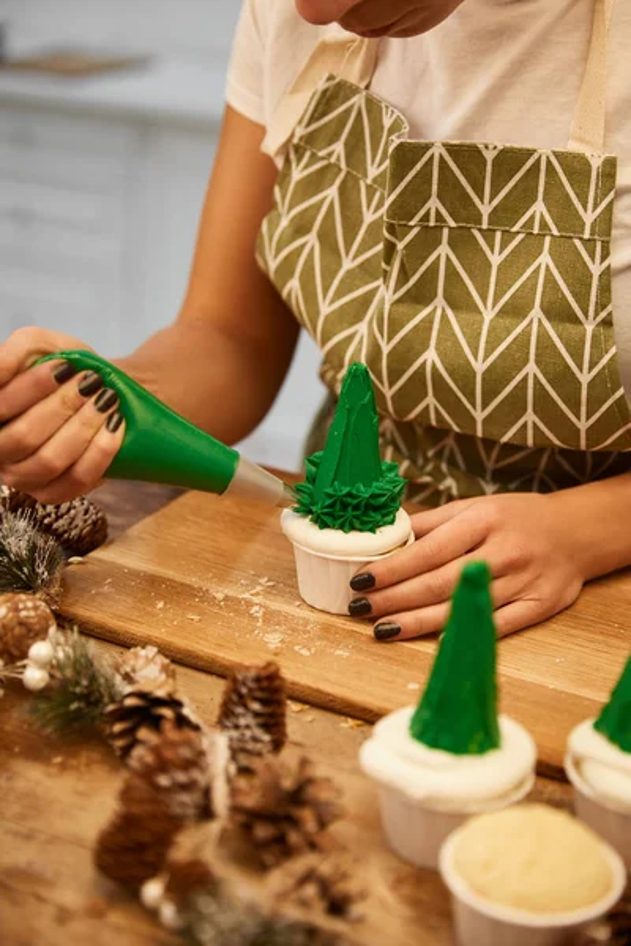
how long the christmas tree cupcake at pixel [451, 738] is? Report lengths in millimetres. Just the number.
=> 124
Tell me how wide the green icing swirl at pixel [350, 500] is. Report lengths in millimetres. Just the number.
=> 52
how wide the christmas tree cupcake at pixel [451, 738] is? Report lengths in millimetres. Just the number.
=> 65
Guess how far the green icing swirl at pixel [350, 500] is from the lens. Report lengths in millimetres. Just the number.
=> 934
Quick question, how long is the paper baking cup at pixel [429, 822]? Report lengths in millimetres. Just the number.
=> 61
